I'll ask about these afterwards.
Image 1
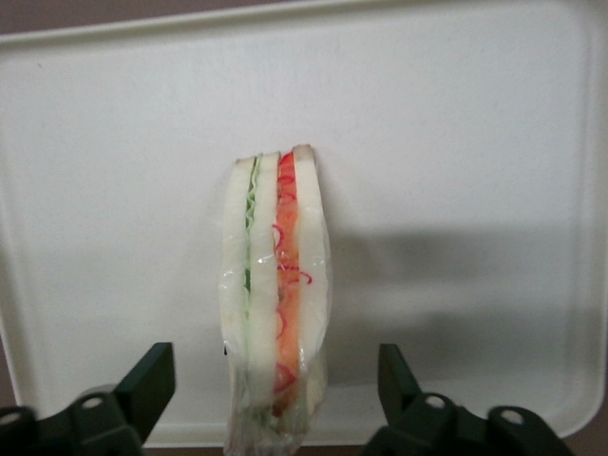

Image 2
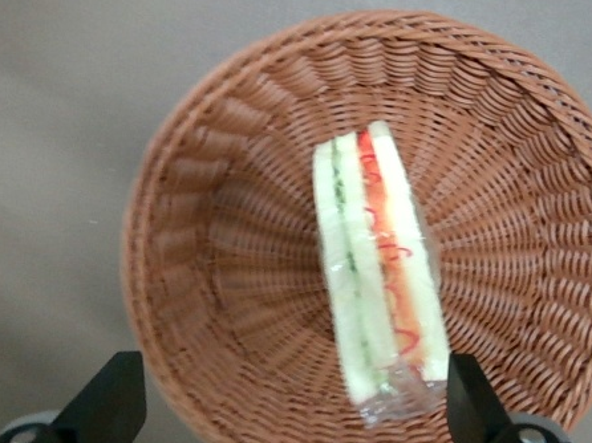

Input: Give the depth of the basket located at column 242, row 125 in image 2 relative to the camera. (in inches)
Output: ~12.0 in
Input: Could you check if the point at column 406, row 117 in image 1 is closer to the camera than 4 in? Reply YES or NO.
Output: NO
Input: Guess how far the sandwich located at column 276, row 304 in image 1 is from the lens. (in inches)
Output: ~6.1 in
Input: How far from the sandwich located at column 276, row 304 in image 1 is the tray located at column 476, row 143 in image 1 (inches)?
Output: ~5.9 in
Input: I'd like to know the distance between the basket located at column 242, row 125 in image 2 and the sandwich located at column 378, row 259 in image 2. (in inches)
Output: ~4.7 in
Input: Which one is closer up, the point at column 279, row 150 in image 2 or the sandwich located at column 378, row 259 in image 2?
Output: the sandwich located at column 378, row 259 in image 2
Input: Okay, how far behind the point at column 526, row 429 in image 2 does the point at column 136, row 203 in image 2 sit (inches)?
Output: ~7.6 in
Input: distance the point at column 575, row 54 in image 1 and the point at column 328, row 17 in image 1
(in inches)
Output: ~5.4 in
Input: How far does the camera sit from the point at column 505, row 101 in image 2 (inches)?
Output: ~10.9 in
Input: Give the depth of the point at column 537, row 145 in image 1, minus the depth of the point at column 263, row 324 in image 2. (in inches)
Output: -5.3 in
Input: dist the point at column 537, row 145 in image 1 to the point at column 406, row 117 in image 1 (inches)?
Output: ~3.0 in
